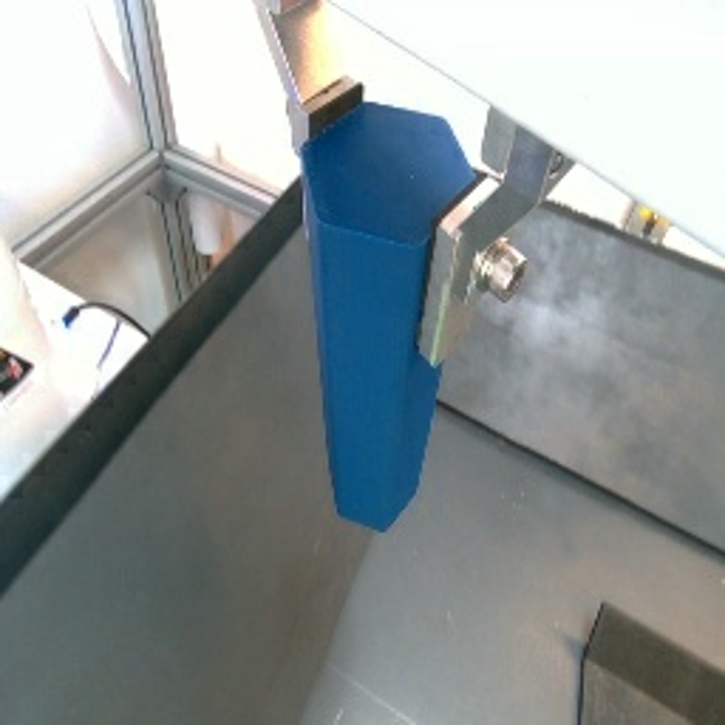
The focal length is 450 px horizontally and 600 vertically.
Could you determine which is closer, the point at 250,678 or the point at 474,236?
the point at 474,236

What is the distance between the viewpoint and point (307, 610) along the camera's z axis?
1.178ft

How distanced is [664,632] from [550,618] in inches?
4.27

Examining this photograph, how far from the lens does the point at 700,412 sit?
1.501 feet

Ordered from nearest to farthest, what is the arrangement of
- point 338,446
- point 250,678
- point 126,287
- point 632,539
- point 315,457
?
point 338,446
point 250,678
point 315,457
point 632,539
point 126,287

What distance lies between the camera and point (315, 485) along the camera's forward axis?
0.38m

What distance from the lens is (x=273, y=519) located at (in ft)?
1.14

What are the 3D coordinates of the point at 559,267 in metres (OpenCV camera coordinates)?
(0.228, -0.082, 0.489)

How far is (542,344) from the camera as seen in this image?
0.50 metres

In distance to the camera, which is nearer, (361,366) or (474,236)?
(474,236)

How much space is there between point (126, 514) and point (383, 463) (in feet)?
0.58

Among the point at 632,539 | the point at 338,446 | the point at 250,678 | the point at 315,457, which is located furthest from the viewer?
the point at 632,539

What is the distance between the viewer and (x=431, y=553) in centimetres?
43.2

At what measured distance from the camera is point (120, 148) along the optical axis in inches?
29.43

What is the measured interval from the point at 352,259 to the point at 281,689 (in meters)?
0.30

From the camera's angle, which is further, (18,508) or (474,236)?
(18,508)

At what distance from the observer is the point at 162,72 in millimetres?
740

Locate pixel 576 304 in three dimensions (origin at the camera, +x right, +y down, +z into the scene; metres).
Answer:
(0.246, -0.051, 0.487)

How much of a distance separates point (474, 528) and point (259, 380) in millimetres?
249

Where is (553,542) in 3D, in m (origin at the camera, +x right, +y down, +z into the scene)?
(0.204, 0.135, 0.450)

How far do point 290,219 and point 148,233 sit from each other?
492 mm

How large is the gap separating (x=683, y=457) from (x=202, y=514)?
1.565 feet

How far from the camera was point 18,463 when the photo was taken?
1.159 feet
